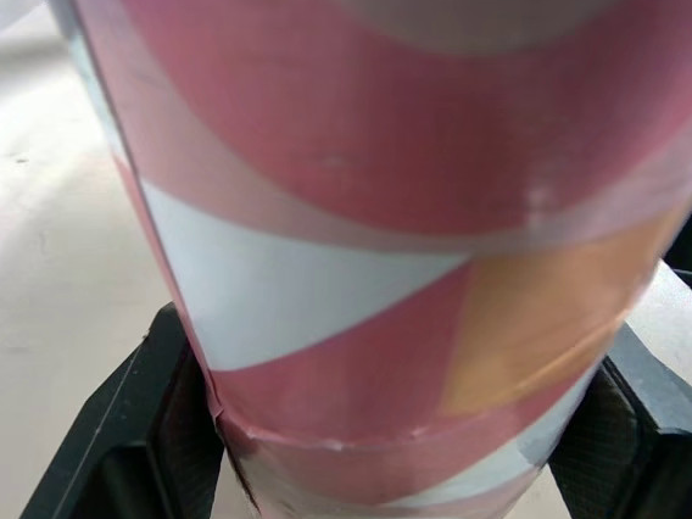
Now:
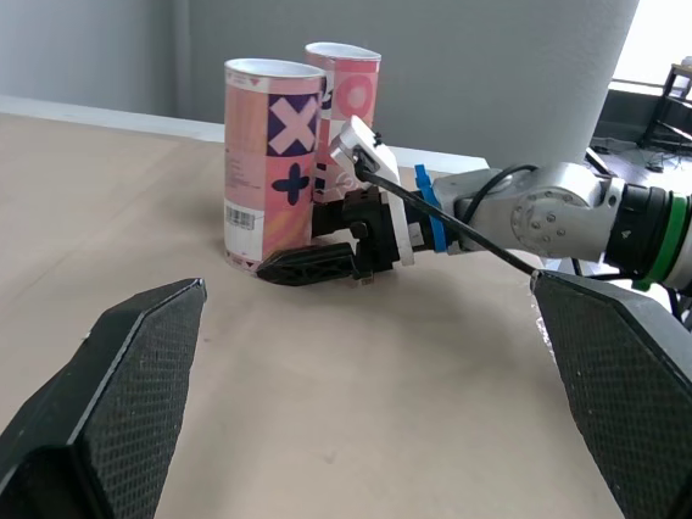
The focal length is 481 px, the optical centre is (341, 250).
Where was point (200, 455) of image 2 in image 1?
[14, 271]
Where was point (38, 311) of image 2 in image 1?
out of view
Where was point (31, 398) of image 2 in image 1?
on the gripper
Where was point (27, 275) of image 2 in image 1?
out of view
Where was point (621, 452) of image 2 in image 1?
on the gripper
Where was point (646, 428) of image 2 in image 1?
on the gripper
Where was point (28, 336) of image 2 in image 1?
out of view
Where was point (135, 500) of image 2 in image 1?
on the gripper
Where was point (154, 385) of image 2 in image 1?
on the gripper
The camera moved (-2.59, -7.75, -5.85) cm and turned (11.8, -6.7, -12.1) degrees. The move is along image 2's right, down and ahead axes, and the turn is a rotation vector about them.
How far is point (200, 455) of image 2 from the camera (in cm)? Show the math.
In image 1: (14, 271)
Lens distortion: small
Without the rotation = (14, 271) rotated by (-11.8, 6.7, 12.1) degrees = (79, 306)
Disparity in y = 306 - 455 = -149 px
Pixels from centre = 306 - 250 = 56 px
Depth = (focal length * move down - pixels from centre * move ahead) / disparity = (481 * (-7.75) - 56 * (-5.85)) / (-149) = (-3727.75 - (-327.6)) / (-149) = -3400.15 / (-149) = 22.8 cm
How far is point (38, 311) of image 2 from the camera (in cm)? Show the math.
In image 1: out of view, so can't triangulate
Estimated depth ≈ 30.2 cm
